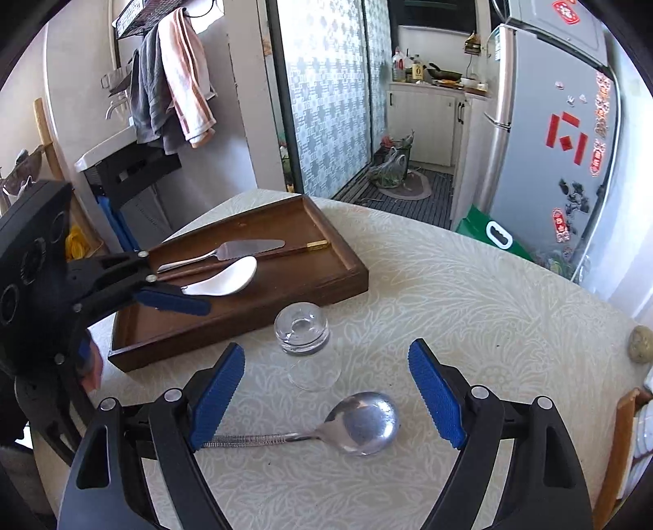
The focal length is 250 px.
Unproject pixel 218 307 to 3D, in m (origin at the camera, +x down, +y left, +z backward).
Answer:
(0.031, 0.107, -0.231)

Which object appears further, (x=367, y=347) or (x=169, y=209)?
(x=169, y=209)

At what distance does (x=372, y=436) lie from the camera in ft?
0.425

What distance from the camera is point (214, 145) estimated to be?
640 millimetres

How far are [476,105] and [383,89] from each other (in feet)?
3.330

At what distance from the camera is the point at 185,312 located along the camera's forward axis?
0.160 m

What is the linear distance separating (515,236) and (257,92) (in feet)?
2.885

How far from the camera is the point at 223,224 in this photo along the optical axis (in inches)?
12.29

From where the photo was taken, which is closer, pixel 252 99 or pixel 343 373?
pixel 343 373

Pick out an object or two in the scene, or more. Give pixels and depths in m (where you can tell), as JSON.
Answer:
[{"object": "white ceramic spoon", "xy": [229, 277], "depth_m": 0.239}, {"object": "wooden tray", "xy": [342, 269]}, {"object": "upturned clear glass", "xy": [303, 342]}, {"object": "serrated knife", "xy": [240, 250], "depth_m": 0.280}]

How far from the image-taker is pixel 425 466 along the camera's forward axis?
0.123 metres

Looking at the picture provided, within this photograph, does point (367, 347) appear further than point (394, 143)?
No

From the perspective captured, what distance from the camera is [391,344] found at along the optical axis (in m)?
0.198

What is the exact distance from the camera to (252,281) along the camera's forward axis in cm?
25.3

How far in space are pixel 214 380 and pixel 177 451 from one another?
3.7cm

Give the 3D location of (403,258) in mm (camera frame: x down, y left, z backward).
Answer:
(-19, -86, -270)

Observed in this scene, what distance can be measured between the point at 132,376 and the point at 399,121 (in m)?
2.060

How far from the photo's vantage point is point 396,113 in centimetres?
156.6
